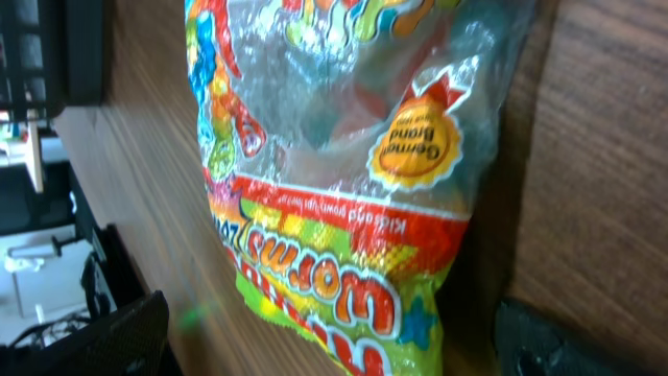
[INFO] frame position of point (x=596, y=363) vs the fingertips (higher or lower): Lower.
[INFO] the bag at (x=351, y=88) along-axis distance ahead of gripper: 1.0 inches.
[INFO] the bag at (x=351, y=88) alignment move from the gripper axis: 0.2 inches to the right, then 2.2 inches up.
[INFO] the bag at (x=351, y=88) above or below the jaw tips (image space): Above.
